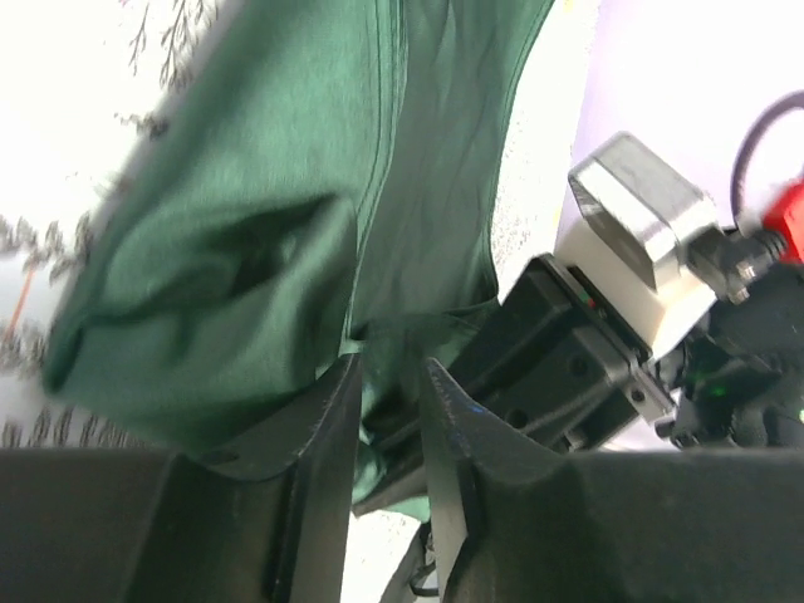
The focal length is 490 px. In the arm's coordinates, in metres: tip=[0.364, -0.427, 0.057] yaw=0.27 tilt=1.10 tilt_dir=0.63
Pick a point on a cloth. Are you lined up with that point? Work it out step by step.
Cloth: pixel (303, 225)
Going straight down, the gripper lands at: (293, 332)
Gap right in the image ~ -0.015 m (measured parallel to the ground, though from here the point appears right of the landing spot)
Gap up in the image ~ 0.048 m
Image right, in the arm's axes = (cos(yaw), sin(yaw)) = (cos(0.27), sin(0.27)) = (0.964, 0.267)
Image up, in the arm's axes = (-sin(yaw), cos(yaw)) = (-0.267, 0.964)
Move = gap right * image right + gap up * image up = -0.015 * (0.964, 0.267) + 0.048 * (-0.267, 0.964) = (-0.027, 0.042) m
New position = tip + move = (0.364, -0.427) + (-0.027, 0.042) = (0.337, -0.385) m
Distance to move = sqrt((-0.027)**2 + 0.042**2) = 0.050 m
Lined up (within 0.02 m)? 0.050 >= 0.02, so no
